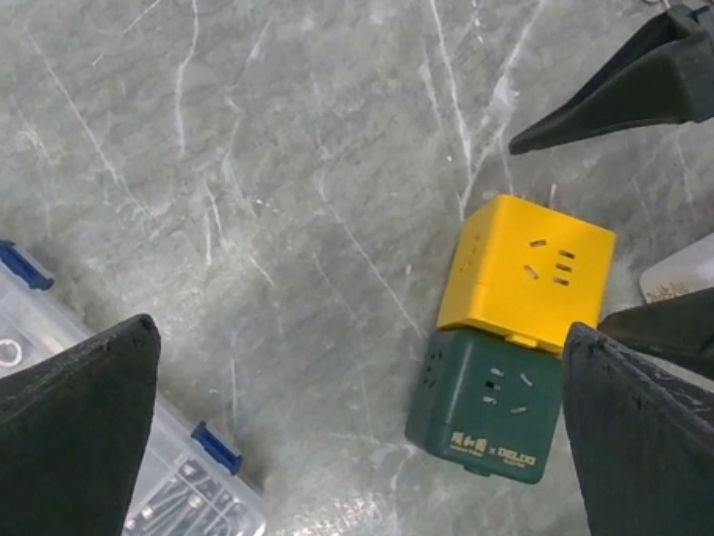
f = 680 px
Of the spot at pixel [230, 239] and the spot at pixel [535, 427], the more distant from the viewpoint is the spot at pixel [230, 239].
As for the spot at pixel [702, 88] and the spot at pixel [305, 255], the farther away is the spot at pixel [305, 255].
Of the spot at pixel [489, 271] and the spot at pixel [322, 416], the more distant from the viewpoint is the spot at pixel [322, 416].
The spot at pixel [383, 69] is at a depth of thirty-five centimetres.
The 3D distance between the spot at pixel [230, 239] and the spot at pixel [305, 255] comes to four centimetres.
